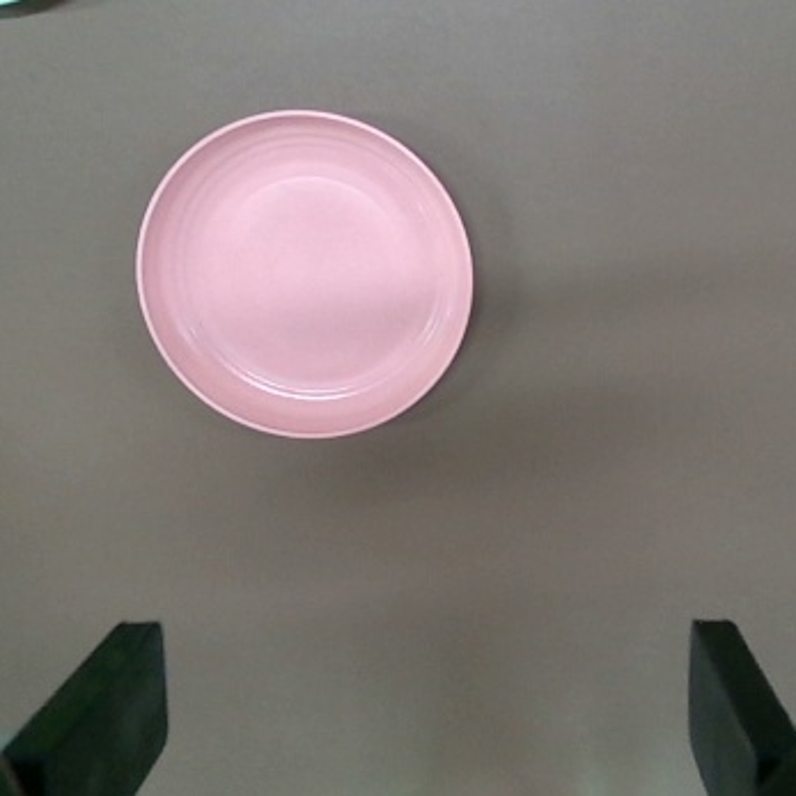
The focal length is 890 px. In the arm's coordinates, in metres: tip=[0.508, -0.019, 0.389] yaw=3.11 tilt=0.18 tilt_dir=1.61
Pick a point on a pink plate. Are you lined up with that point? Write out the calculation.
Pink plate: pixel (301, 271)
Spot straight below the gripper: (460, 246)
Offset right in the picture ≈ -0.097 m
Offset up in the picture ≈ -0.018 m
Picture right, in the arm's axes = (cos(yaw), sin(yaw)) = (cos(3.11), sin(3.11)) = (-1.000, 0.032)
Picture up, in the arm's axes = (-sin(yaw), cos(yaw)) = (-0.032, -1.000)
Move = offset right × picture right + offset up × picture up = -0.097 × (-1.000, 0.032) + (-0.018) × (-0.032, -1.000) = (0.098, 0.015) m
New position = tip + move = (0.508, -0.019) + (0.098, 0.015) = (0.606, -0.004) m
Distance to move = √(0.098² + 0.015²) = 0.099 m
Lined up (within 0.02 m)? 0.099 ≥ 0.02, so no
